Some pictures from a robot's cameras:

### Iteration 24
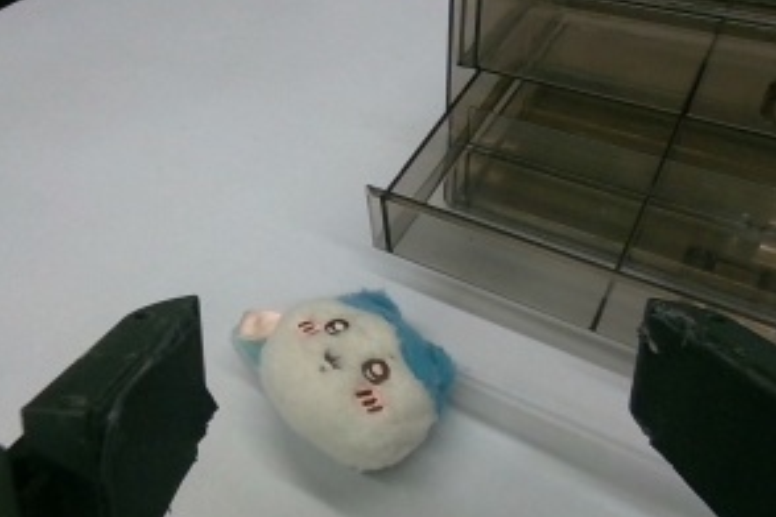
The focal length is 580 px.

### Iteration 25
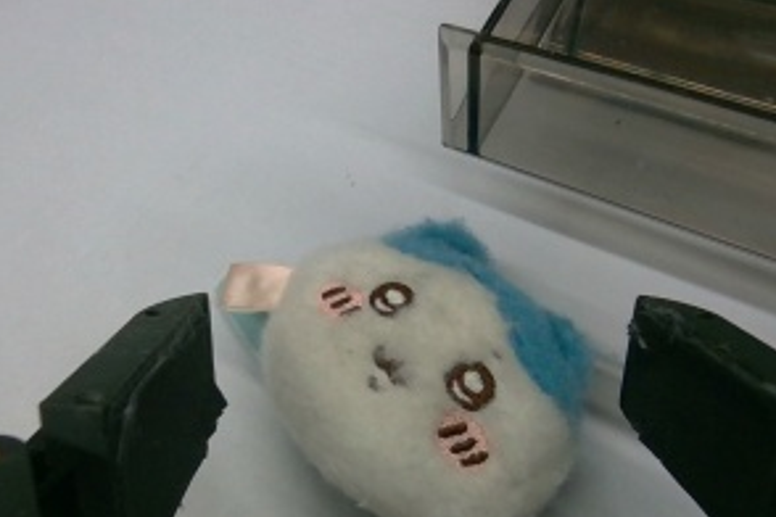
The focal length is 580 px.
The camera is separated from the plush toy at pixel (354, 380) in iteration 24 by 7 inches.
